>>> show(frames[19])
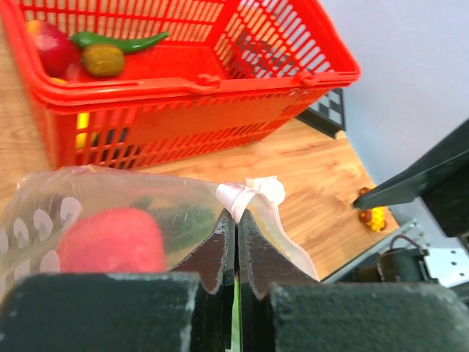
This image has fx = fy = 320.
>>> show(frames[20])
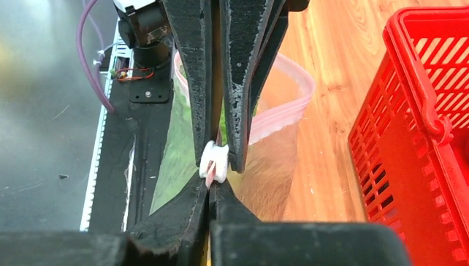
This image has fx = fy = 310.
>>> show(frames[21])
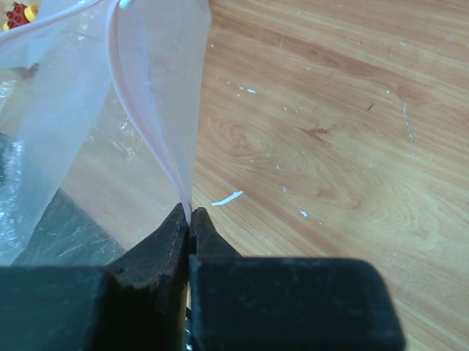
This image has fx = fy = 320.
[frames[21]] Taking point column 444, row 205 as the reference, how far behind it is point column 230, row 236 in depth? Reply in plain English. How much farther point column 230, row 236 is than point column 444, row 205 from the camera: 0.052 meters.
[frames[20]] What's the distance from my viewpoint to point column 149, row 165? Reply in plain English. The distance from the camera to point column 149, row 165 is 0.498 meters.
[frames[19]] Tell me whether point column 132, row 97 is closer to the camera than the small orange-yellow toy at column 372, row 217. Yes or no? Yes.
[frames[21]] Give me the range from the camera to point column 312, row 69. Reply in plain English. From the lens, point column 312, row 69 is about 0.288 meters away.
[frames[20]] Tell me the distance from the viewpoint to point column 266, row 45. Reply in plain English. The camera sees point column 266, row 45 at a depth of 0.148 meters.
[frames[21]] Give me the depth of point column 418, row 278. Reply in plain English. The range from the camera to point column 418, row 278 is 0.243 meters.
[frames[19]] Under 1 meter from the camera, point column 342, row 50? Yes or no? Yes.
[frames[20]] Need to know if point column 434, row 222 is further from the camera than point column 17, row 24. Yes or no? No.
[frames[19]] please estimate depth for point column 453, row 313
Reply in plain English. The z-distance from the camera to point column 453, row 313 is 0.032 meters.
